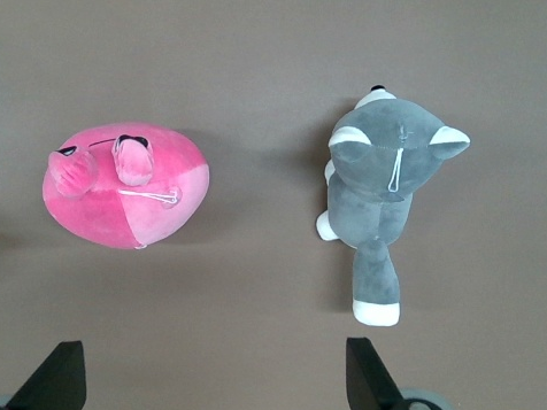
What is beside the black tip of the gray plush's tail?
The tail's tip is white, not black; bare surface surrounds it.
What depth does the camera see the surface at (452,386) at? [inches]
25.6 inches
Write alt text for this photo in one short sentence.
Two plush toys, one pink and round and one gray with a tail, lie on a plain surface in front of a gripper.
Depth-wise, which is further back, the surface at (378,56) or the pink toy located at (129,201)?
the surface at (378,56)
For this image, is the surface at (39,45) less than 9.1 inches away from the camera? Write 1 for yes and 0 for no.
0
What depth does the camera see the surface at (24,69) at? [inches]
22.3 inches
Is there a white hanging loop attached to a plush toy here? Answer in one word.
Yes
